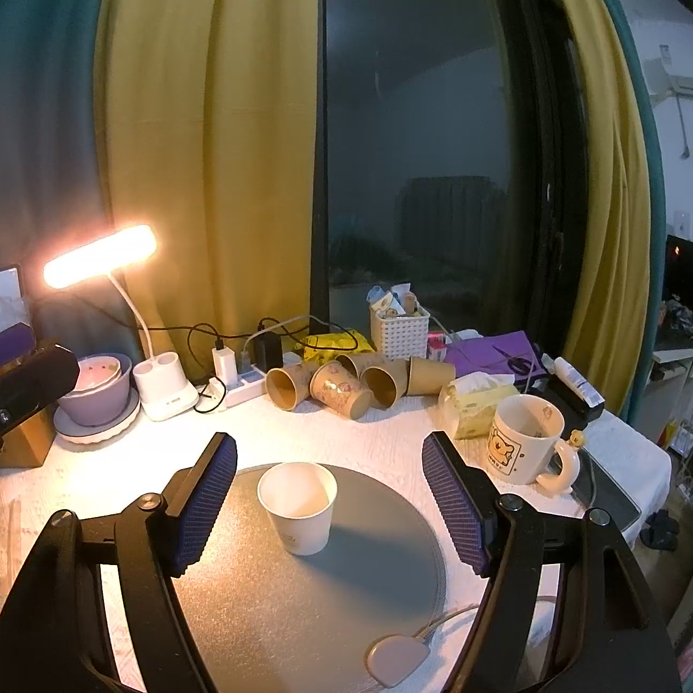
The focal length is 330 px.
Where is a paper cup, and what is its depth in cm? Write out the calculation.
Position in the image: (429, 376)
Opposite edges: (430, 394), (433, 361)
Span in pixels = sqrt((433 - 430)**2 + (394 - 361)**2) = 33 px
Actual span ~ 5.7 cm
Depth = focal length * actual span / span in pixels = 330 * 5.7 / 33 = 57.0 cm
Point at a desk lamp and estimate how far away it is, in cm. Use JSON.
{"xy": [166, 393], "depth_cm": 52.9}
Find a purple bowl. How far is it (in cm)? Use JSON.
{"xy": [95, 408], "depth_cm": 41.1}
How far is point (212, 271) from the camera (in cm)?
53.6
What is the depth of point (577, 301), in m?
0.85
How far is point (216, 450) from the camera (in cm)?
9.9
